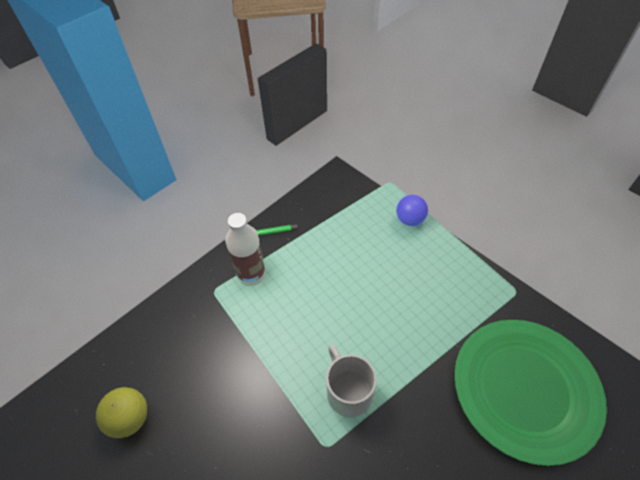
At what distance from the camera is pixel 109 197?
7.107 feet

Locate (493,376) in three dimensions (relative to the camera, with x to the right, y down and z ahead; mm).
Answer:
(300, 236, 823)

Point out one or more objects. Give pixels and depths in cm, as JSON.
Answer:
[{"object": "mug", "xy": [349, 383], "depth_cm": 82.1}, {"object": "ball", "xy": [412, 210], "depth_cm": 96.9}]

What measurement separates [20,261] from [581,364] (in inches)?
80.76

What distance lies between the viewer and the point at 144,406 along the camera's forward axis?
0.769 meters

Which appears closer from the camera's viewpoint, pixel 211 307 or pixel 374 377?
pixel 374 377

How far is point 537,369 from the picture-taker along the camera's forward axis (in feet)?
2.717

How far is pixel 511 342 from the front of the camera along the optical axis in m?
0.854

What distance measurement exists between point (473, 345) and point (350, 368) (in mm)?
224

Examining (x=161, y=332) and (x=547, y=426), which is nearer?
(x=547, y=426)

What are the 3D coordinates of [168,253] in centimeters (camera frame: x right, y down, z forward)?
(-63.0, 5.6, 197.9)

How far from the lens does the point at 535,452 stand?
2.434 feet

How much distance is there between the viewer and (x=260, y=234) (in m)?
1.009

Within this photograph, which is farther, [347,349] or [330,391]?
[347,349]

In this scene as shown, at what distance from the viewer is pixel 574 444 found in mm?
747

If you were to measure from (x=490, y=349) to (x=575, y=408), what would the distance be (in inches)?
6.19

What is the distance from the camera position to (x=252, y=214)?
82.28 inches

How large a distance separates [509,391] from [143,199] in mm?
1786
